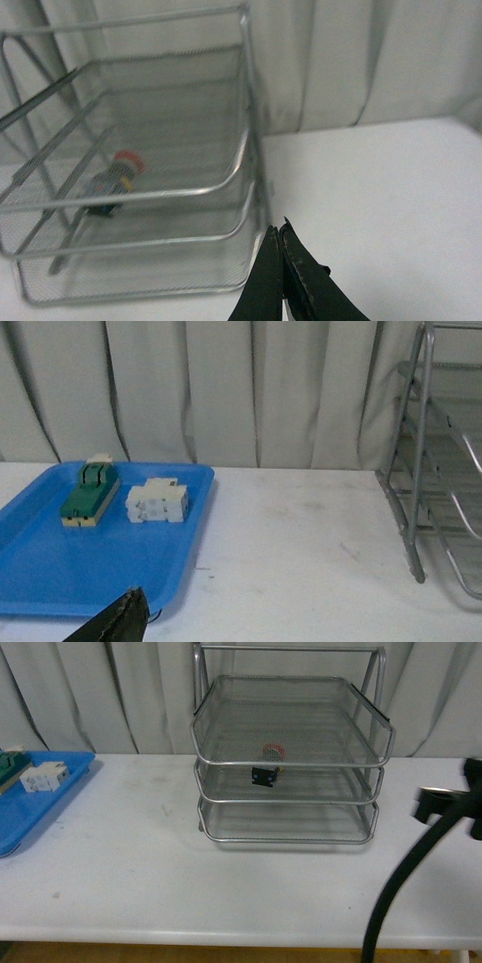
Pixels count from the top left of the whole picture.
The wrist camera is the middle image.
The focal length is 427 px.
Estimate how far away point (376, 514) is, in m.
0.618
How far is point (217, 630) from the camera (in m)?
0.426
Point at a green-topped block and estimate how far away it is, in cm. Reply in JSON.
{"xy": [88, 493], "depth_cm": 59.1}
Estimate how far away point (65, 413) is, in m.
0.674
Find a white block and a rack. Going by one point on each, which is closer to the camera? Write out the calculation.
White block: pixel (157, 501), depth ≈ 56.9 cm
Rack: pixel (419, 456), depth ≈ 49.4 cm
Comparison: 49.4 < 56.9
Answer: rack
